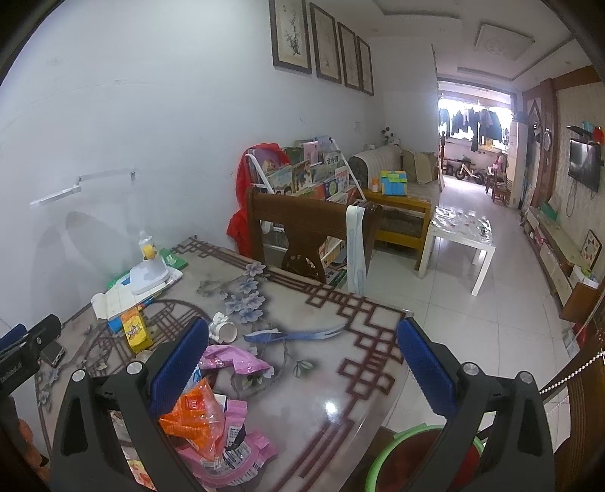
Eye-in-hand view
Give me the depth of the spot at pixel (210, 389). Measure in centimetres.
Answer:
It's about 25.9 cm away.
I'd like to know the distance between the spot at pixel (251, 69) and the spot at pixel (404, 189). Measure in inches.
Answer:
The distance is about 53.0 in.
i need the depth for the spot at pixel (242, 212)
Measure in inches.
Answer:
The depth is 44.1 in.
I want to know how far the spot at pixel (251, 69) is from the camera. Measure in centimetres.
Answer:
Around 91.8 cm.
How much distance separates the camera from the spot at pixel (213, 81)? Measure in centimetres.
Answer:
I'd say 78.5 cm.
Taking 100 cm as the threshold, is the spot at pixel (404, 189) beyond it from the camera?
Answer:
Yes
